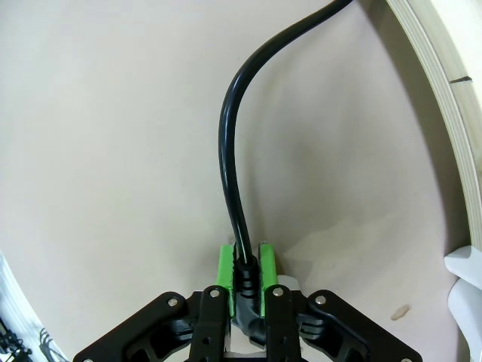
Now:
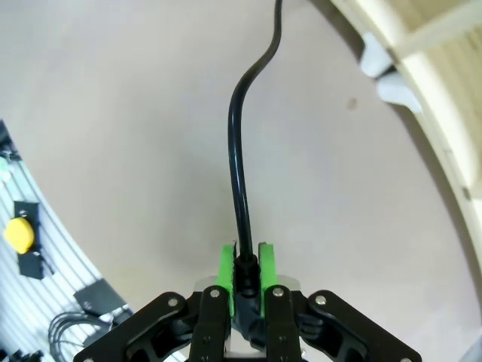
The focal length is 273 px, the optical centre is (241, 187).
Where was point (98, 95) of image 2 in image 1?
[48, 205]
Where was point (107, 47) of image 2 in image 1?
[54, 136]
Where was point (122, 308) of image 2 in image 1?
hidden
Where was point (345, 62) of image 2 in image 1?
[426, 250]
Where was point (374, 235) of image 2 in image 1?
out of view
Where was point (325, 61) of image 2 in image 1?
[393, 247]
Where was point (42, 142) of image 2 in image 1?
[6, 228]
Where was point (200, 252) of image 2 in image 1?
out of view
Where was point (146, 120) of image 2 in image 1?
[99, 263]
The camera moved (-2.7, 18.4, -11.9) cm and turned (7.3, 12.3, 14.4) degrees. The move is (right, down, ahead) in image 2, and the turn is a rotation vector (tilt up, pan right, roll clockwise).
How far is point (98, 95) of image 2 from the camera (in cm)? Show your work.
Match in image 1: (48, 205)
Lens distortion: too large to triangulate
Depth: about 26.5 cm
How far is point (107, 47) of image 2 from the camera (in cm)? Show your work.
Match in image 1: (54, 136)
Lens distortion: too large to triangulate
Depth: about 26.1 cm
